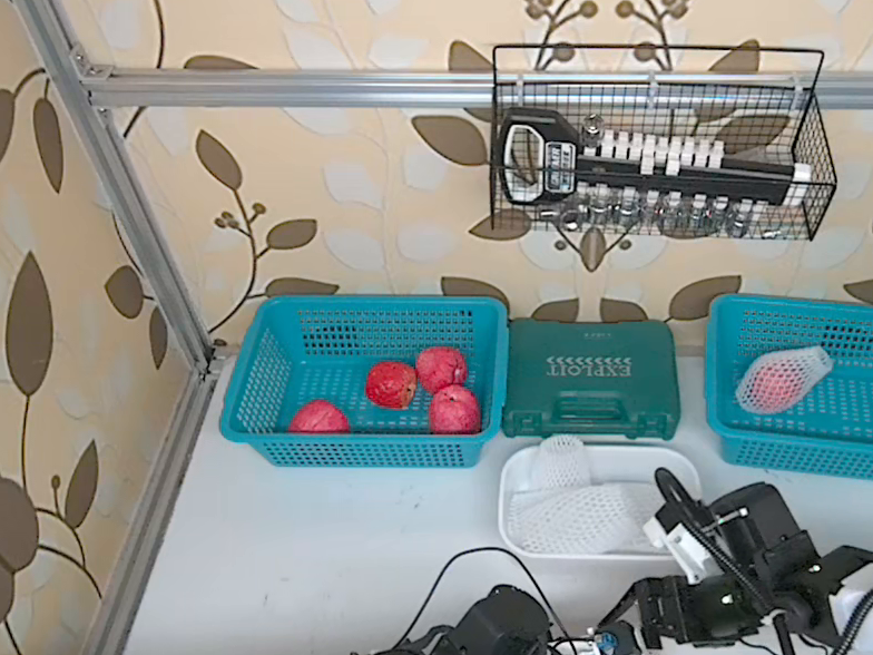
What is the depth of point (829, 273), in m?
1.160
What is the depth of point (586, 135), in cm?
81.3
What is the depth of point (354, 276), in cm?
116.6
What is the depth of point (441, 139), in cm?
100.4
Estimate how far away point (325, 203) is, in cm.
107.2
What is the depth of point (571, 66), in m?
0.933
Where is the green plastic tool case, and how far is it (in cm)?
(563, 378), 114.0 cm
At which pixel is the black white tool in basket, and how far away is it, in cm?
(608, 175), 85.9 cm
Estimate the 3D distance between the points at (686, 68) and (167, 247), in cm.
72.6
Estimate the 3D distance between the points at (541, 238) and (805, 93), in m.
0.374
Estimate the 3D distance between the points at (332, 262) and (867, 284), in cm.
75.8
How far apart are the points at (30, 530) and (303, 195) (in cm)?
51.2
